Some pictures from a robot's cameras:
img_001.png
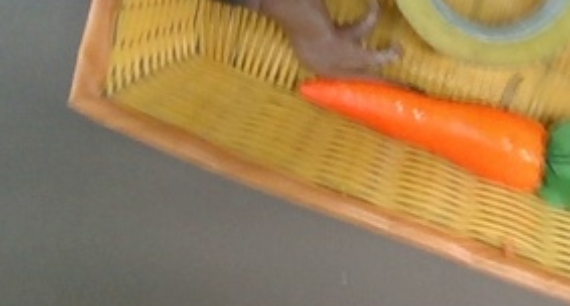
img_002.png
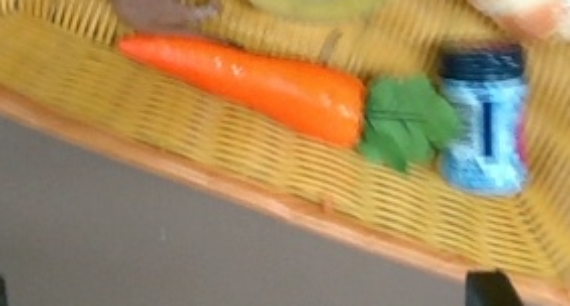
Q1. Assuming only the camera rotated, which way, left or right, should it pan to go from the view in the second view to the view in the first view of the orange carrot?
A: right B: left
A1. B

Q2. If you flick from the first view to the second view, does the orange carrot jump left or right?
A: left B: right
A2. A

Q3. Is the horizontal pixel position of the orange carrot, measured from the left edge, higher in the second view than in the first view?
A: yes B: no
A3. B

